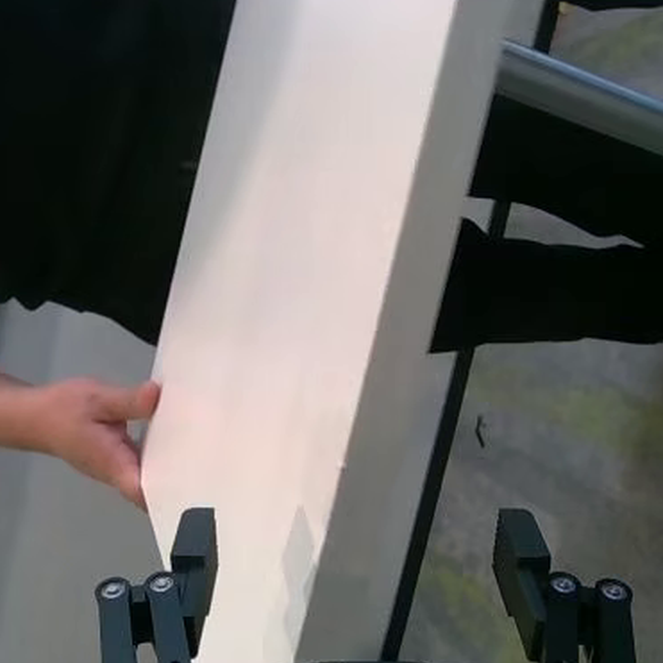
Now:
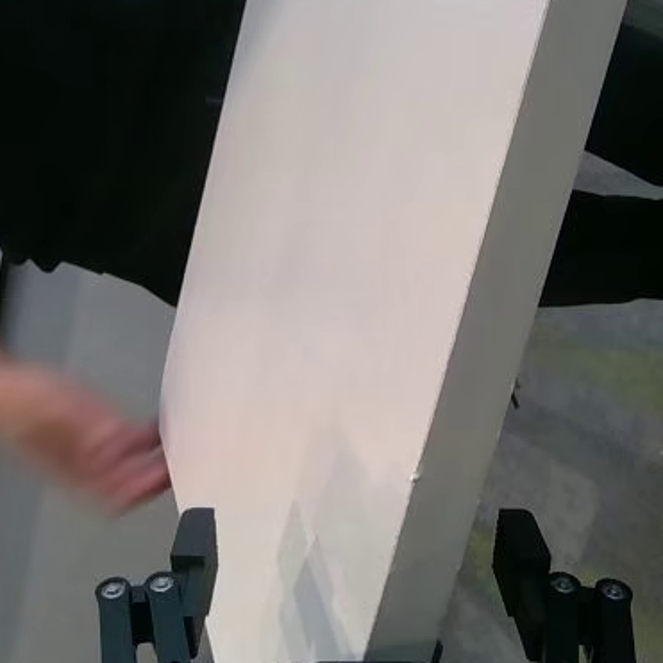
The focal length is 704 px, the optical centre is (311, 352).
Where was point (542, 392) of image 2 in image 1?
[507, 432]
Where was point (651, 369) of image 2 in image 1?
[606, 408]
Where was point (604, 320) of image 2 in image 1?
[563, 362]
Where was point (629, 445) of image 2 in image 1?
[588, 482]
